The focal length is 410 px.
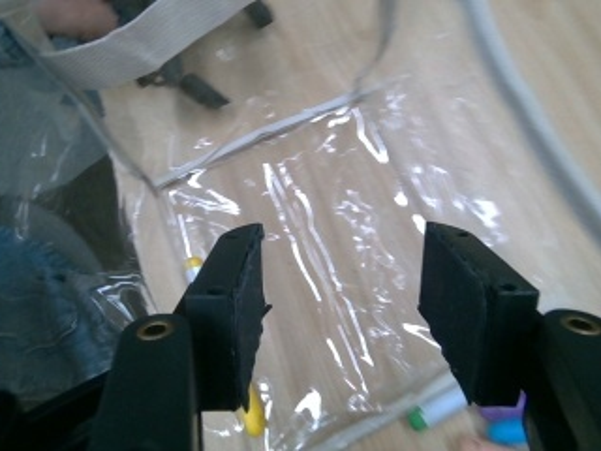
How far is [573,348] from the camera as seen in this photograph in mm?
59

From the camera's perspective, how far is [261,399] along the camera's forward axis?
293mm

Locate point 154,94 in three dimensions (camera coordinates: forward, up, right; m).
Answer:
(0.368, 0.117, -0.130)

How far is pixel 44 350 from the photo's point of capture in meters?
0.30

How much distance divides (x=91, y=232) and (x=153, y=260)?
0.08 metres

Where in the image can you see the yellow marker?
(252,416)

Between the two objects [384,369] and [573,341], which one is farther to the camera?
[384,369]

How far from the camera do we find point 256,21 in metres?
0.38

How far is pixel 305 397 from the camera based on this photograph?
0.29 meters

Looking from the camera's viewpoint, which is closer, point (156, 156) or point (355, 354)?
point (355, 354)

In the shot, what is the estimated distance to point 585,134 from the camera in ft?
1.13

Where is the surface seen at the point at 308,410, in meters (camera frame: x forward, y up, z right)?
(0.290, -0.132, 0.006)

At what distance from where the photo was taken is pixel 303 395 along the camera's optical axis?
293 millimetres

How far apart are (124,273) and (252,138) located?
156 millimetres

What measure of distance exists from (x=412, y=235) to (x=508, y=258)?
0.08 m

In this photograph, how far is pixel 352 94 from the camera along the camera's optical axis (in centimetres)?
36.3

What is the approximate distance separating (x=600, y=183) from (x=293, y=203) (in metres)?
0.26

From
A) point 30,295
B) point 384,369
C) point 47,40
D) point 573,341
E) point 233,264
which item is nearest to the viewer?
point 573,341

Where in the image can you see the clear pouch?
(335, 188)
